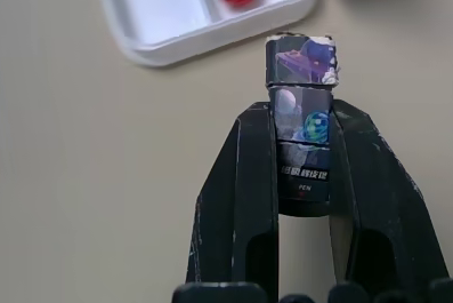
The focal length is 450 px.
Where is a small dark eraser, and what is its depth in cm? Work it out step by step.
Position in the image: (301, 60)
Edge pixels: (266, 60), (336, 61)
Span in the image = sqrt((336 - 266)**2 + (61 - 60)**2) = 70 px
Physical span ~ 1.8 cm
Depth = focal length * physical span / span in the image = 450 * 1.8 / 70 = 11.6 cm
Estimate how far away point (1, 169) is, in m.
0.168
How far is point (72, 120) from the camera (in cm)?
17.5
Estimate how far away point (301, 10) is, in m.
0.187
